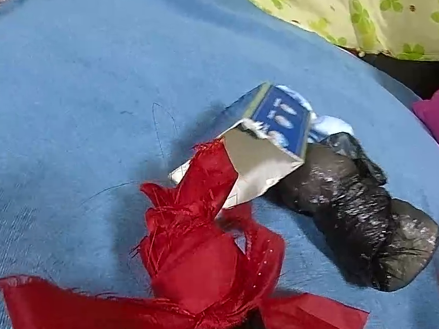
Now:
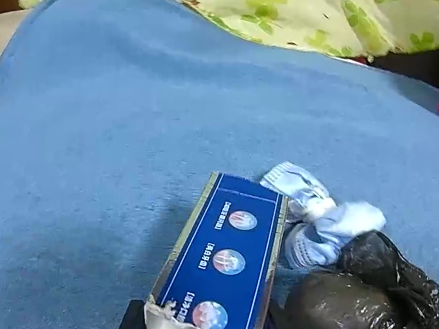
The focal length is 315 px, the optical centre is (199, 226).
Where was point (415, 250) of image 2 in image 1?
hidden
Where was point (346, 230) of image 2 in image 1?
[324, 130]
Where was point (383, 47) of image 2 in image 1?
[376, 47]
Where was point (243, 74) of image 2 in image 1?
[254, 29]
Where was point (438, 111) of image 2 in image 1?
[410, 108]
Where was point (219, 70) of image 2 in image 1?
[235, 21]
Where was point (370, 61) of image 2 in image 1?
[361, 55]
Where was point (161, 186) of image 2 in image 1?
[186, 80]
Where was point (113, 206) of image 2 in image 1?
[149, 82]
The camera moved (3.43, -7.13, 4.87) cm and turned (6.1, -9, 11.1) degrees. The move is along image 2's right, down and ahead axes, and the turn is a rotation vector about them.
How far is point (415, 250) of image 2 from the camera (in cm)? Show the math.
Same point in image 1: hidden, so can't triangulate
Estimated depth ≈ 18.8 cm
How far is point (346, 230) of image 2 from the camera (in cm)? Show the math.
Same point in image 1: (324, 130)
Lens distortion: too large to triangulate
Estimated depth ≈ 15.9 cm
